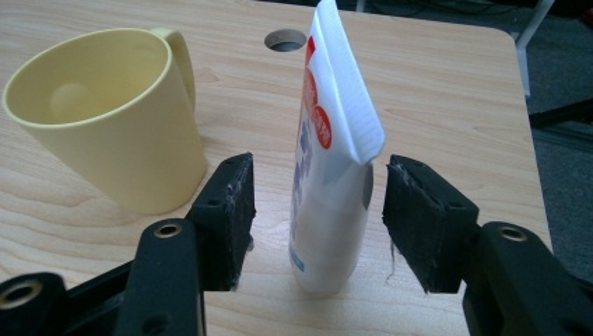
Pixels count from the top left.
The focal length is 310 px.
Question: Estimate how far the surface at (586, 118) lies from the yellow mug at (105, 126) in the physical scene.
Answer: 135.2 centimeters

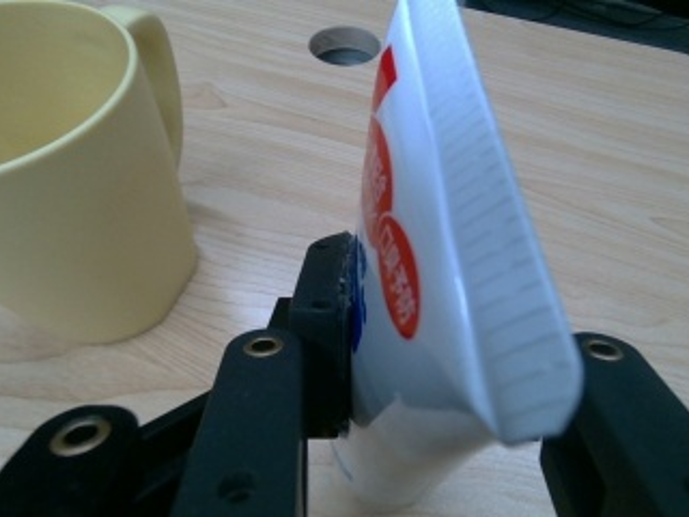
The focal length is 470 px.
Question: Estimate how far the pale yellow mug at (41, 203) lies from the surface at (377, 52) in the physical scene.
Answer: 26.7 centimeters

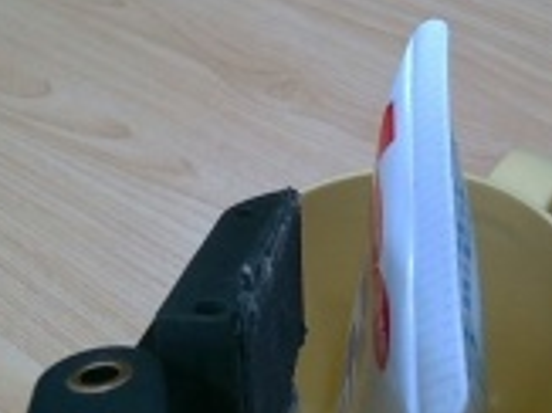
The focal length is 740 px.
Question: Estimate how far the white tube at (418, 279) lies from the surface at (543, 59) in the physical scene.
Answer: 27.2 centimeters

